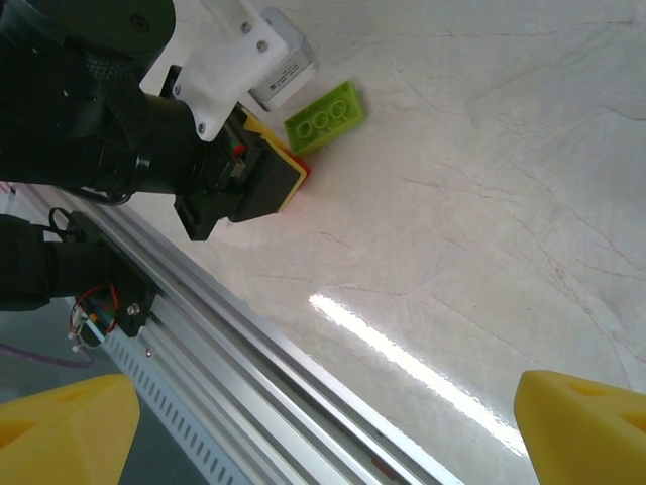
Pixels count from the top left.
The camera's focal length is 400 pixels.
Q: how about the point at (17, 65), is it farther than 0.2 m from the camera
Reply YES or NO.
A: NO
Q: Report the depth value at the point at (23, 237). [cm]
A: 38.0 cm
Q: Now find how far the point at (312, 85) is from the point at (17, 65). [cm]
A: 22.6 cm
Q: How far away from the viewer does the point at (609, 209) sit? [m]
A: 0.214 m
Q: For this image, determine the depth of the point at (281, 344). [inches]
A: 13.1 in
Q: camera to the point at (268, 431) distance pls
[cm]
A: 33.7 cm
